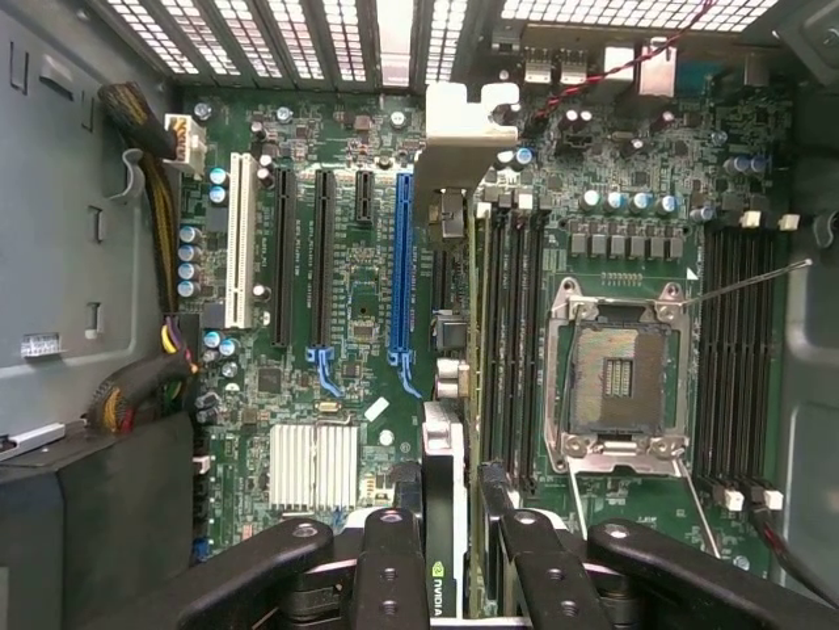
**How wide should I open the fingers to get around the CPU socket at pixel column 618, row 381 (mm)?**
77 mm.

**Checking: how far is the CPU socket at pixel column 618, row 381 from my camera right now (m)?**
0.27 m.

